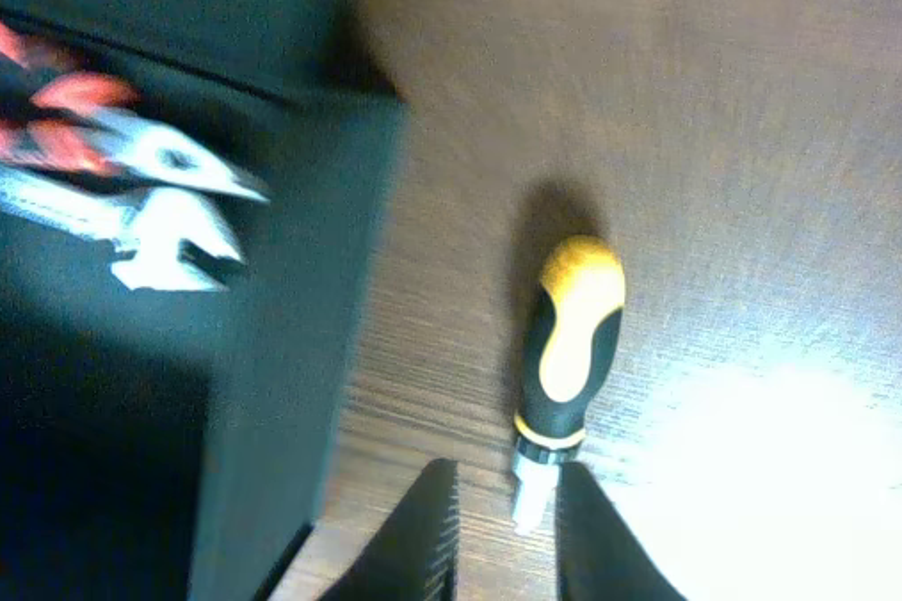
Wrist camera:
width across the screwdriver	2.3 centimetres
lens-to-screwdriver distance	17.2 centimetres
